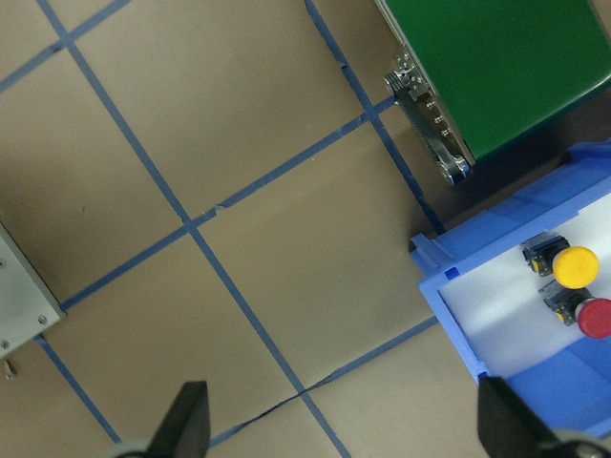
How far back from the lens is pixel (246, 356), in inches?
20.9in

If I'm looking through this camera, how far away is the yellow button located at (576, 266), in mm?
388mm

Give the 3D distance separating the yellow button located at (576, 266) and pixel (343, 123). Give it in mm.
262mm

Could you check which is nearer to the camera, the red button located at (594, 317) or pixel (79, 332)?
the red button located at (594, 317)

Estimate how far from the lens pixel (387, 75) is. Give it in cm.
43.2cm

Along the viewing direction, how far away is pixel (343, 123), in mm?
480mm

